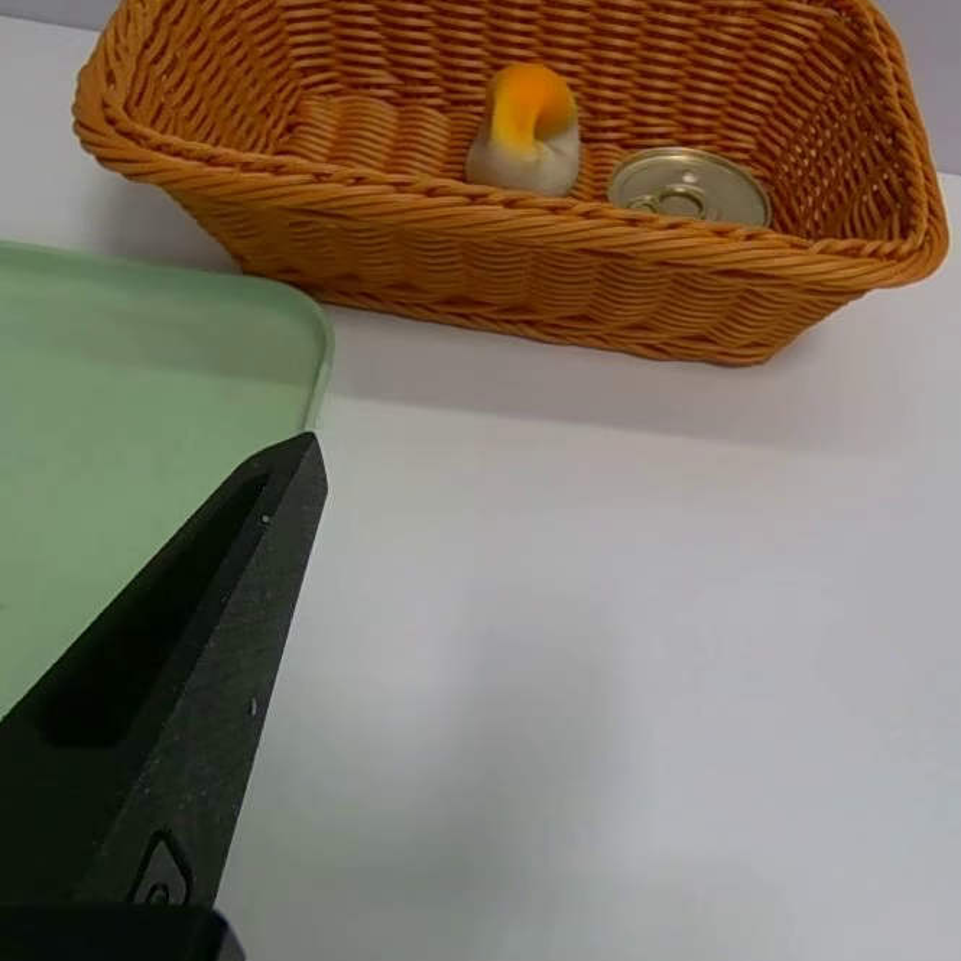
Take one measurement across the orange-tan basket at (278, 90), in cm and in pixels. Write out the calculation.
Actual size: about 28.0 cm
Edges: (116, 170), (934, 170)
Apparent size = 934 - 116 = 818 px
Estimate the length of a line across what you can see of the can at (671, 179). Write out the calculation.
Actual size: about 6.3 cm
Edges: (614, 171), (764, 194)
Apparent size = sqrt((764 - 614)^2 + (194 - 171)^2) = 152 px
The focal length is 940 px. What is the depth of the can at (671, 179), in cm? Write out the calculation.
Depth = focal length * actual size / apparent size = 940 * 6.3 / 152 = 39.0 cm
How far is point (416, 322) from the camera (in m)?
0.39
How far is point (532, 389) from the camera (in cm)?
37.4
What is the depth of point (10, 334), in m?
0.34
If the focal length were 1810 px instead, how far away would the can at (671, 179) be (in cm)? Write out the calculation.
Depth = focal length * actual size / apparent size = 1810 * 6.3 / 152 = 75.0 cm
